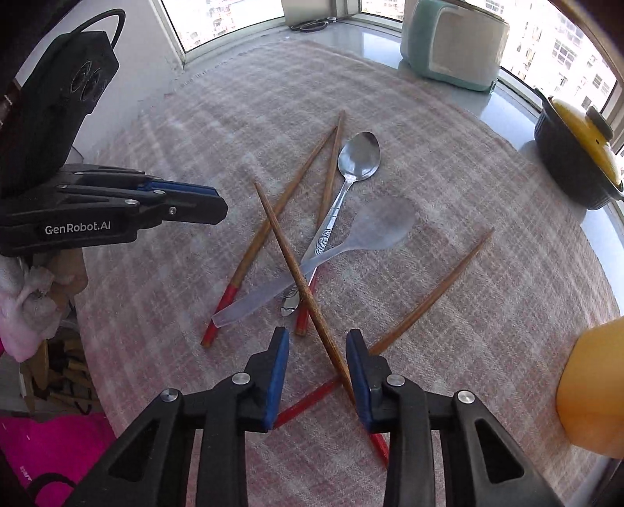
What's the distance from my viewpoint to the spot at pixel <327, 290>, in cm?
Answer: 15.7 centimetres
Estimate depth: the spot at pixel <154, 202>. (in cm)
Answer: 10.0 centimetres
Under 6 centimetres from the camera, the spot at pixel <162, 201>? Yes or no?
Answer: no
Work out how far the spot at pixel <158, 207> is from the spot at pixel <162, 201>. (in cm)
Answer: 0.5 centimetres
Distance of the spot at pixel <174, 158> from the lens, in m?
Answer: 0.221 metres
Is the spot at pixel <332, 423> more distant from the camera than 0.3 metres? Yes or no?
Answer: no
